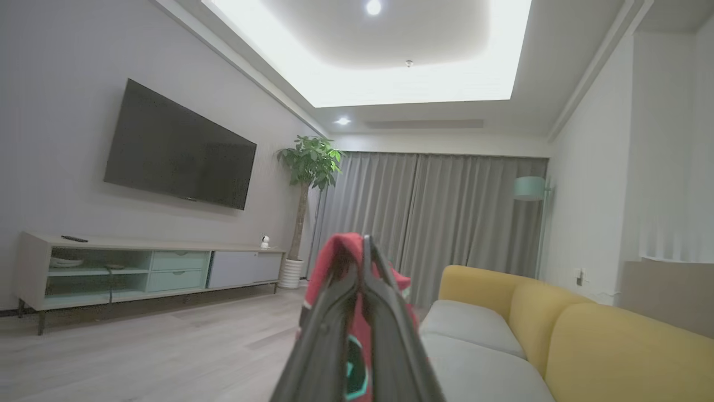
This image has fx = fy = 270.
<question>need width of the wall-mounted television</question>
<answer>0.73 meters</answer>
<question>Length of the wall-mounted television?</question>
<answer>1.20 meters</answer>
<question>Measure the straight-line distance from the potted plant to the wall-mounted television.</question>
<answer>1.49 meters</answer>
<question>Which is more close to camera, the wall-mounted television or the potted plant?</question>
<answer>The wall-mounted television</answer>
